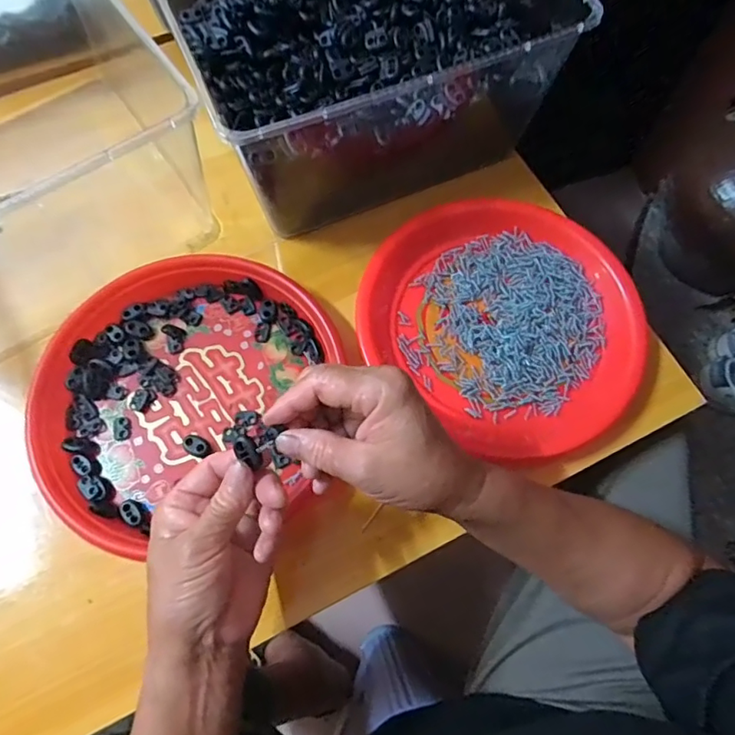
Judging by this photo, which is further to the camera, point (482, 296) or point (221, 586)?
point (482, 296)

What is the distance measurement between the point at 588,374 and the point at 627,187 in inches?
27.95

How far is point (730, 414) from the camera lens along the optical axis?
0.833 m

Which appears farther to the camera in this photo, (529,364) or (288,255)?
(288,255)

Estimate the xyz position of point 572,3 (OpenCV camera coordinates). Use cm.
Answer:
(15.9, -28.1, 39.6)

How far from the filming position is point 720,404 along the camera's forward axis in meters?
0.833

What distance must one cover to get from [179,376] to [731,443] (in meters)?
0.863

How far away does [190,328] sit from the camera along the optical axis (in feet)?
1.430

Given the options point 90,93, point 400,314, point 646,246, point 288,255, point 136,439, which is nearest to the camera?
point 136,439

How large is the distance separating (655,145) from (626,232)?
0.175 metres

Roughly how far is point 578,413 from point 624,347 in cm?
6.9

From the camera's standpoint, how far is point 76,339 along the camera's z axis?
41.1cm

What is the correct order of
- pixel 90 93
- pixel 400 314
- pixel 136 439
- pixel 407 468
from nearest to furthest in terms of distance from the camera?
pixel 407 468
pixel 136 439
pixel 400 314
pixel 90 93

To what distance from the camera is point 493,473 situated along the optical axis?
299 mm

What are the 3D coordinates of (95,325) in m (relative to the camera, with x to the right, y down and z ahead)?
(-0.221, -0.034, 0.417)

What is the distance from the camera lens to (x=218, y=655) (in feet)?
0.907

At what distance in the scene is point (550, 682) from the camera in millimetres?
417

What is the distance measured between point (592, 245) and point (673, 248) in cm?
63.3

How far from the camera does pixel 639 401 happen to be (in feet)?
1.374

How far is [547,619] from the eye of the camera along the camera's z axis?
0.432 m

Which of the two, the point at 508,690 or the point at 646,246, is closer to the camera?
the point at 508,690

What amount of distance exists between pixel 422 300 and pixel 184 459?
9.24 inches

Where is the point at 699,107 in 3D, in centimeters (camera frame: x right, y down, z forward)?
(50.8, -39.8, 78.4)
